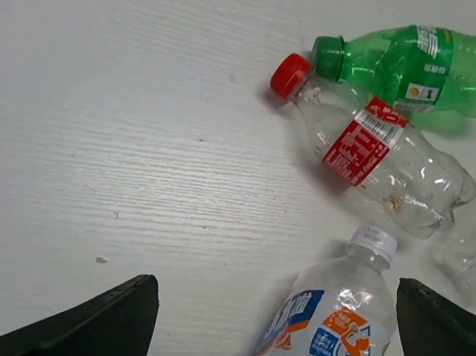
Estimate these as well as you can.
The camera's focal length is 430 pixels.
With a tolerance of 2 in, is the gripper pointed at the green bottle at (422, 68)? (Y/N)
N
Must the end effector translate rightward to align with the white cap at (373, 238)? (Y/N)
Y
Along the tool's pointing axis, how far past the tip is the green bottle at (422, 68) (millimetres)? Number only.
201
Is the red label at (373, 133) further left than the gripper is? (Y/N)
N
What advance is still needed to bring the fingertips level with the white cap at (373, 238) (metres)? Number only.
0.095
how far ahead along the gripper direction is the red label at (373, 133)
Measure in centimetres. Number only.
14.1
